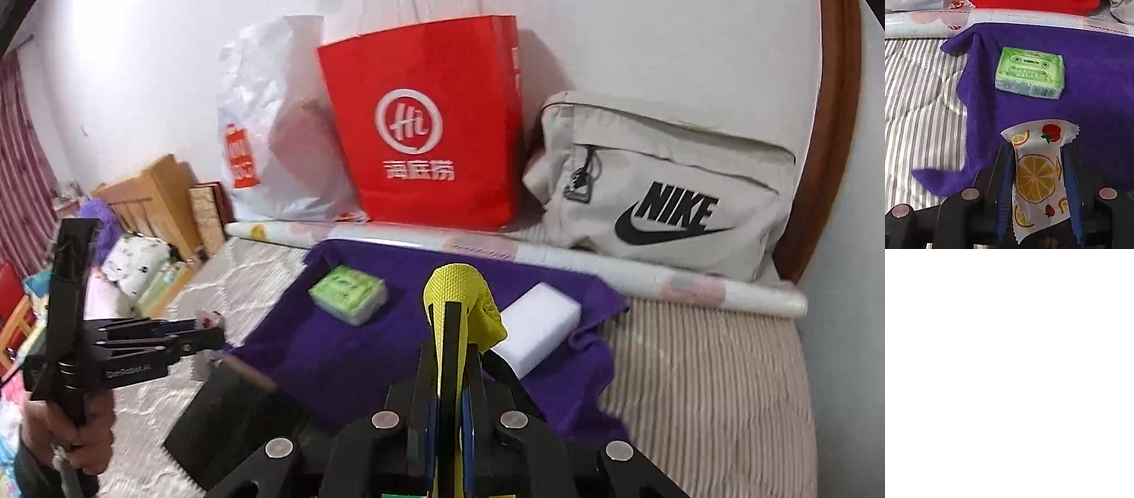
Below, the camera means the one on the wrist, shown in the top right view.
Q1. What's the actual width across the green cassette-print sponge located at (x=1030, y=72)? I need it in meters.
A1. 0.076 m

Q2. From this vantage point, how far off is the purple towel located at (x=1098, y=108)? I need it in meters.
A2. 0.279 m

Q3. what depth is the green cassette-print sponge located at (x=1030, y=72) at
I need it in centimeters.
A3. 25.1 cm

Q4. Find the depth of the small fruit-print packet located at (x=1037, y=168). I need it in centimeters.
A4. 11.8 cm

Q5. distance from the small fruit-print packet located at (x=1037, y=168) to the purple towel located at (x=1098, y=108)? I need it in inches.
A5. 7.0 in

